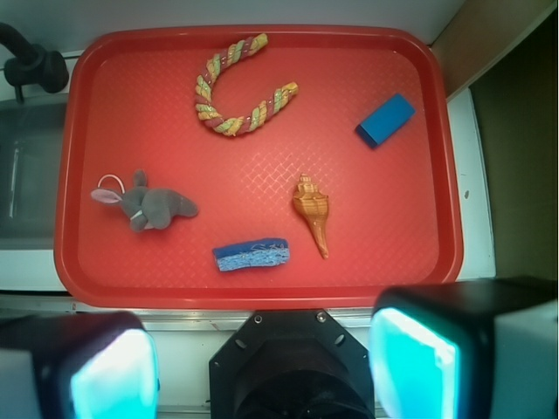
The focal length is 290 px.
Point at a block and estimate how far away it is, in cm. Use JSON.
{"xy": [384, 120], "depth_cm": 30.5}
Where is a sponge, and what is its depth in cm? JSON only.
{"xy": [251, 255], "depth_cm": 27.8}
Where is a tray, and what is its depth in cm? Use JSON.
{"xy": [262, 296], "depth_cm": 27.9}
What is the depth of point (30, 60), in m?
0.28
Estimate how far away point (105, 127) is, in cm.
30.6
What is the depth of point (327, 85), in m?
0.32
